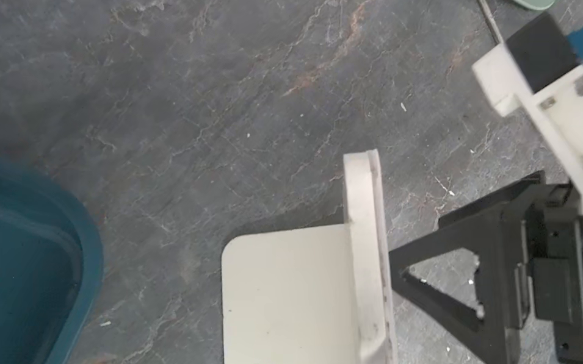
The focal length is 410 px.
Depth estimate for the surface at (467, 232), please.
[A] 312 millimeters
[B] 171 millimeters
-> B
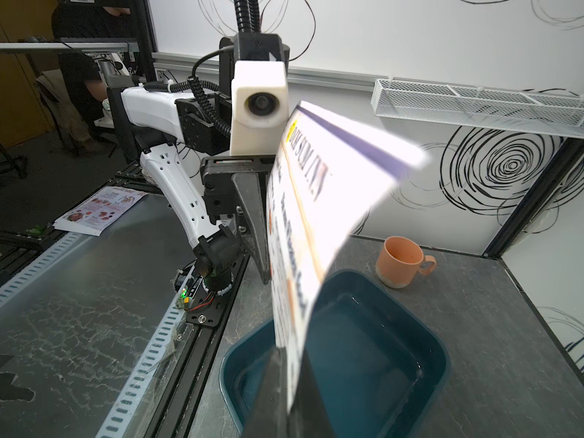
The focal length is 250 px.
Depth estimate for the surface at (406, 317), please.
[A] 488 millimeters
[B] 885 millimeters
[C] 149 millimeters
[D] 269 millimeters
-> A
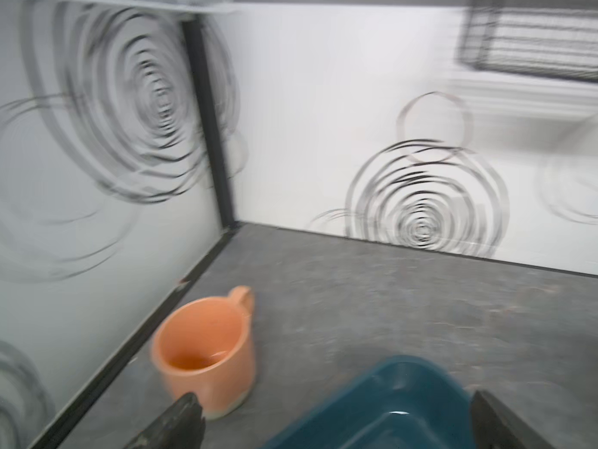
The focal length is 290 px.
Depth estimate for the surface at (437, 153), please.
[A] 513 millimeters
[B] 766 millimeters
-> A
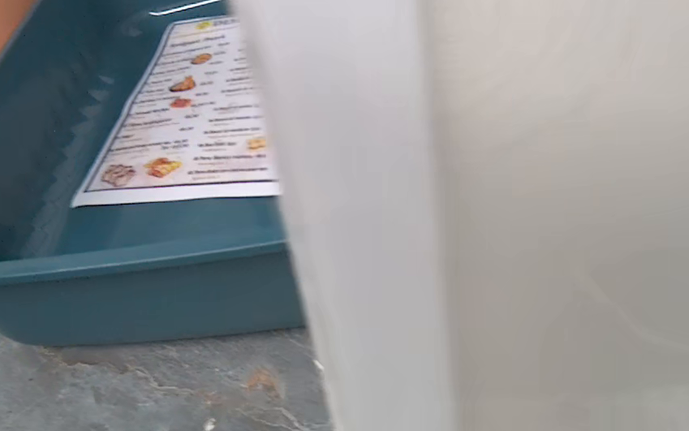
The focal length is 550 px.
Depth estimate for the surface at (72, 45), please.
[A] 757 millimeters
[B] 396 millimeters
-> B
